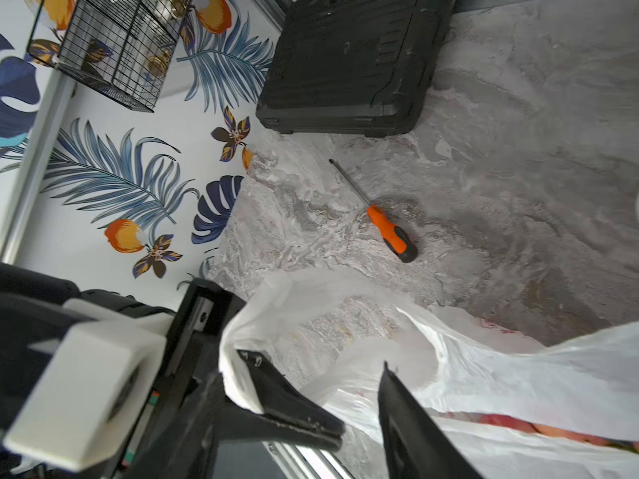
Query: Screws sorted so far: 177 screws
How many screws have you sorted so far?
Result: I have sorted 177 screws so far.
Query: Quick one: the spot at pixel [216, 135] or the orange-handled screwdriver located at [386, 232], which is farther out from the camera?
Result: spot at pixel [216, 135]
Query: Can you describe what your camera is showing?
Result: A screwdriver and a black case lie on a grey marbled surface, with a white plastic bag near the gripper, a wire basket and a wall patterned with leaves and fruit.
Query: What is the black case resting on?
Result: The grey marbled surface
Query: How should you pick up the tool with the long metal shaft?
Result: Grip it around the middle of its handle and keep the tip pointed away from people.
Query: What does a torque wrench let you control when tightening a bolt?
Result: How much torque is applied
Query: Please tell me whether the spot at pixel [88, 89] or the spot at pixel [551, 262] is farther from the camera.
Result: spot at pixel [88, 89]
